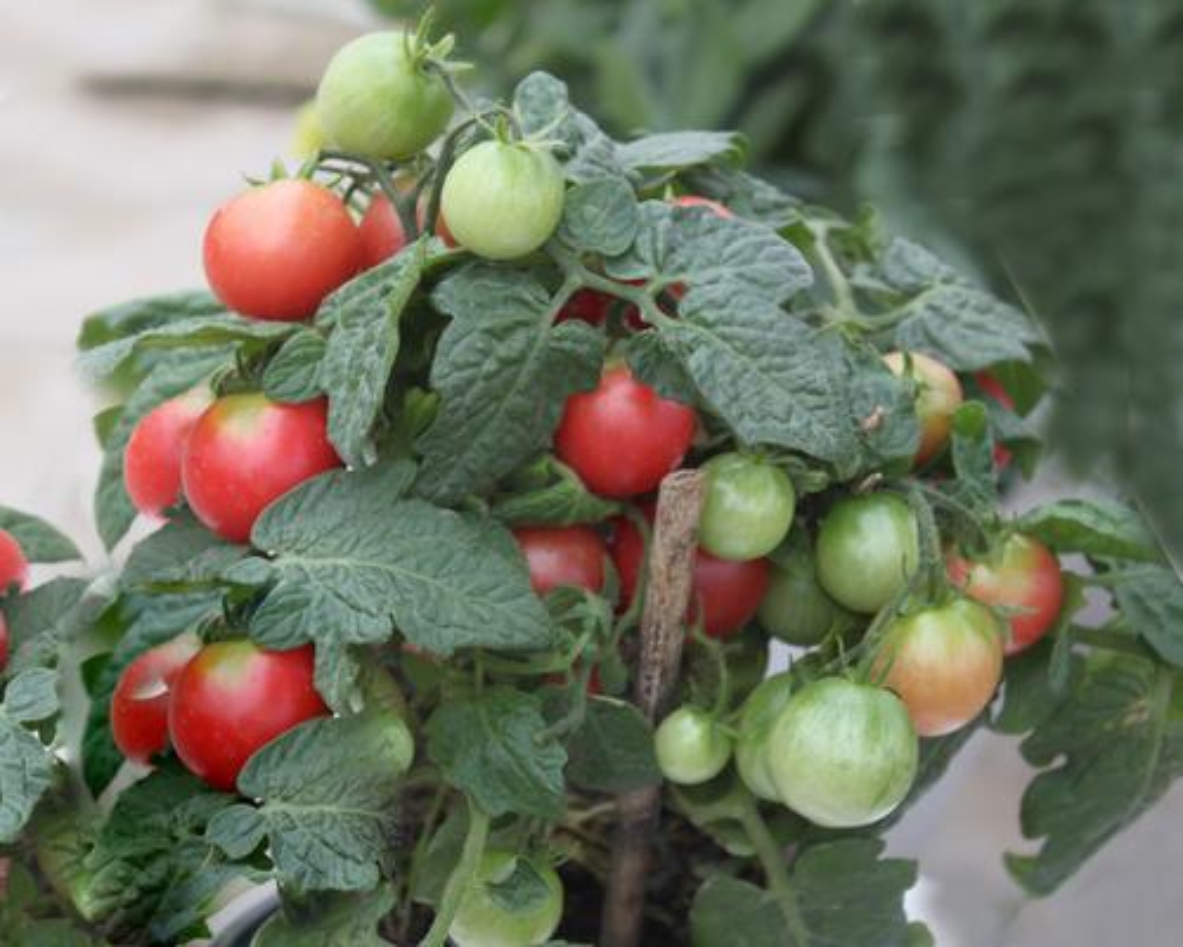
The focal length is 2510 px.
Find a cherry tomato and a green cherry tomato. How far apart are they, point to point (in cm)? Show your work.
Cherry tomato: pixel (237, 706), depth ≈ 46.6 cm
Green cherry tomato: pixel (843, 754), depth ≈ 45.3 cm
Offset in the image plane ≈ 11.1 cm
Depth offset = 46.6 − 45.3 = 1.3 cm
Total distance = √(offset in the image plane² + depth offset²) = √(11.1² + 1.3²) = 11.2 cm
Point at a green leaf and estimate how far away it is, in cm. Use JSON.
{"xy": [386, 571], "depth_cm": 45.4}
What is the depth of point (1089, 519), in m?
0.505
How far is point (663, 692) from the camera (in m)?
0.497
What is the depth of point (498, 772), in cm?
45.6
